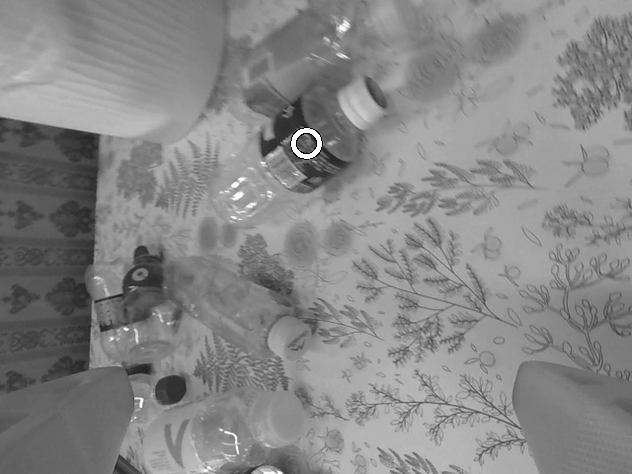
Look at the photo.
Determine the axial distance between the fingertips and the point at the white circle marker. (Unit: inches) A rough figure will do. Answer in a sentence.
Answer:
Measured along the approach axis, the fingertips are short of the point at the white circle marker by 8 in.
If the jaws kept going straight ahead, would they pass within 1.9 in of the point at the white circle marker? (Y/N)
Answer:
Y
